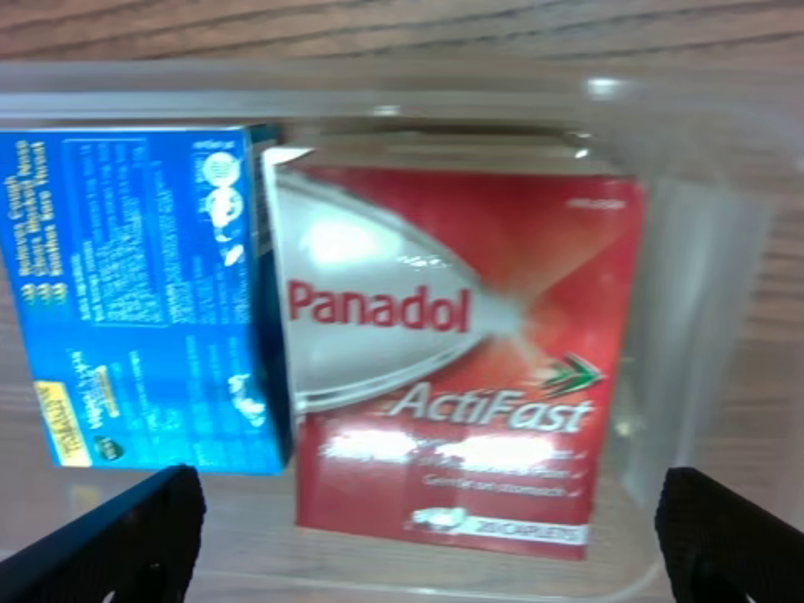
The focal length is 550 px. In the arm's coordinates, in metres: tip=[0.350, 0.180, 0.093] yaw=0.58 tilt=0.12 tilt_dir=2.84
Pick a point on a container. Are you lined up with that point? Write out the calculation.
Container: at (752, 151)
Going straight down, the gripper lands at: (430, 427)
Gap right in the image ≈ 0.092 m
Gap up in the image ≈ 0.053 m
Image right, in the arm's axes = (cos(yaw), sin(yaw)) = (cos(0.58), sin(0.58)) = (0.836, 0.548)
Image up, in the arm's axes = (-sin(yaw), cos(yaw)) = (-0.548, 0.836)
Move = gap right · image right + gap up · image up = 0.092 · (0.836, 0.548) + 0.053 · (-0.548, 0.836) = (0.048, 0.095) m
Goal = tip + move = (0.350, 0.180) + (0.048, 0.095) = (0.398, 0.275) m
Length of the move = √(0.048² + 0.095²) = 0.106 m
Lined up (within 0.02 m)? 0.106 ≥ 0.02, so no
